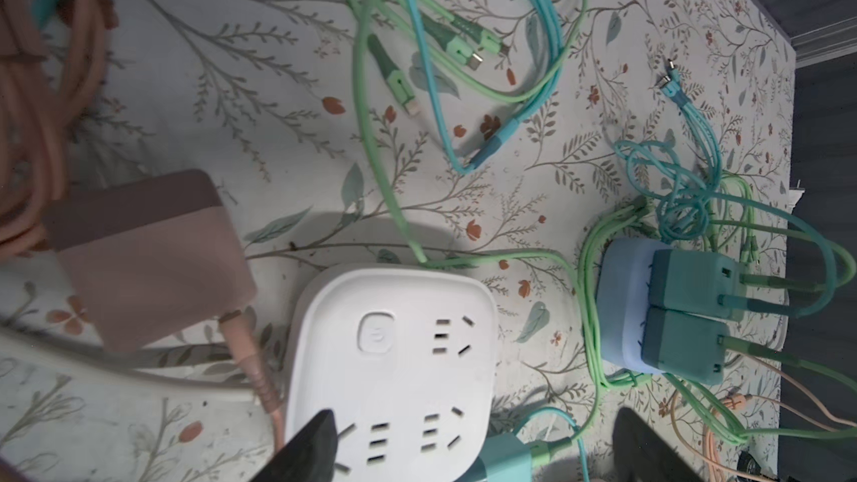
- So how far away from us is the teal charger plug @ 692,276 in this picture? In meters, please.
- Approx. 0.238 m.
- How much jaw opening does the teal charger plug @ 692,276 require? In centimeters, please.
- Approx. 4.1 cm.
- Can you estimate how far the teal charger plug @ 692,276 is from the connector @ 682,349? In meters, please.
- Approx. 0.048 m.
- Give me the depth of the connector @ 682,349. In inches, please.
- Approx. 9.2 in.
